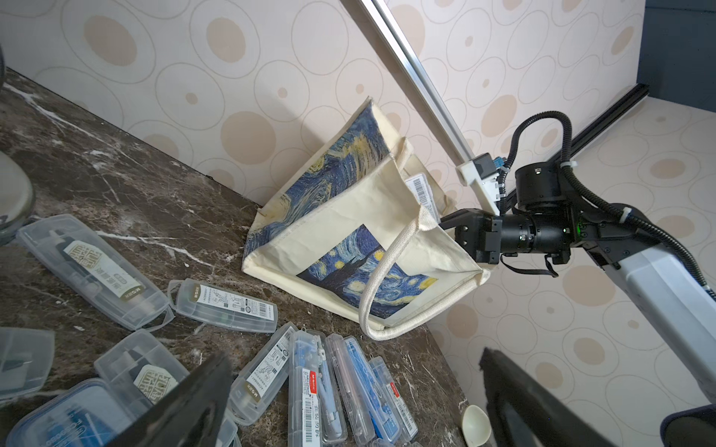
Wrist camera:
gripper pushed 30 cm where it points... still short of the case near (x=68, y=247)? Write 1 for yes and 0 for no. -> 0
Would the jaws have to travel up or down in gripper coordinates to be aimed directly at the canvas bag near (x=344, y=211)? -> down
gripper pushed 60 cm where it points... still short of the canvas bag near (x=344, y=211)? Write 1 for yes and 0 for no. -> 0
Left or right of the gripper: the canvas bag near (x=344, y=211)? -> left
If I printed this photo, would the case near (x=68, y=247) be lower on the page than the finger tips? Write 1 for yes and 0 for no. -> 0
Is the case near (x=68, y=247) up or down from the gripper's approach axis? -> down
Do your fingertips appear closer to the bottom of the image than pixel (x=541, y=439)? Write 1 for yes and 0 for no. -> 0
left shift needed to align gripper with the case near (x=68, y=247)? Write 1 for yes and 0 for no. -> 1
